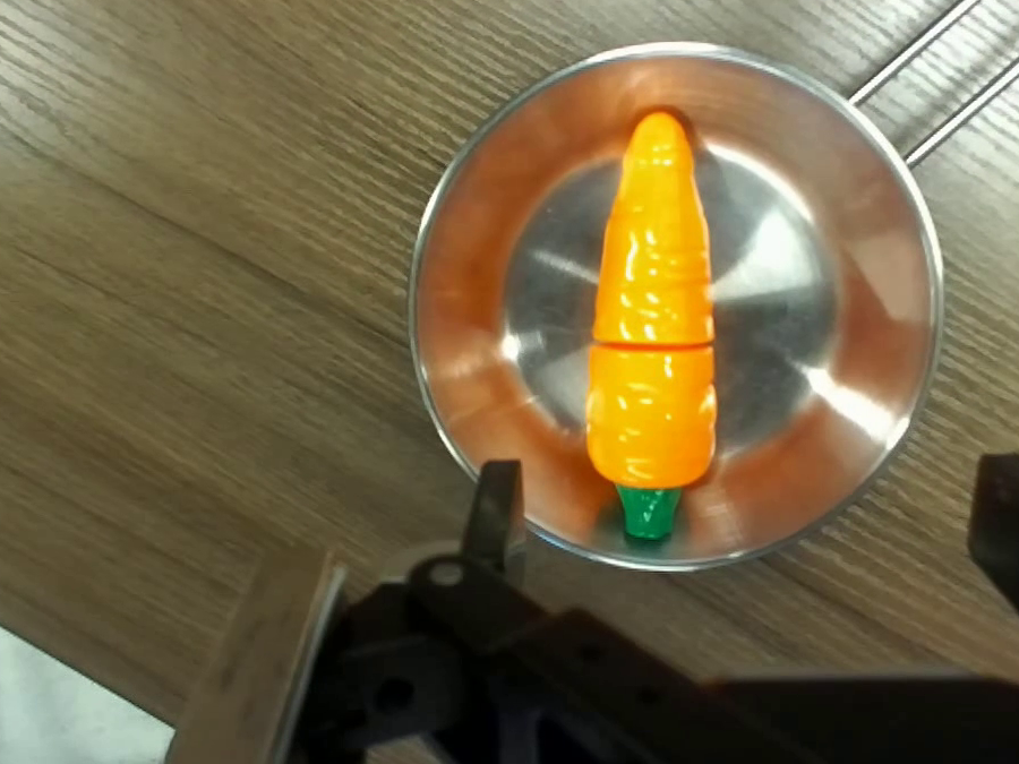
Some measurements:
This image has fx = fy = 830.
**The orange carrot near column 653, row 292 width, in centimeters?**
3.0 cm or so.

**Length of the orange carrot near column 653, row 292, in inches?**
Somewhere around 4.3 in.

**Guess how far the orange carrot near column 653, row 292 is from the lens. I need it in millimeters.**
That's 199 mm.

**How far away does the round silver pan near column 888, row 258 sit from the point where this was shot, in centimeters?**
Its depth is about 21.3 cm.

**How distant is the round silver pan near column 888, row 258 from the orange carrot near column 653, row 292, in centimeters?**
roughly 6.3 cm

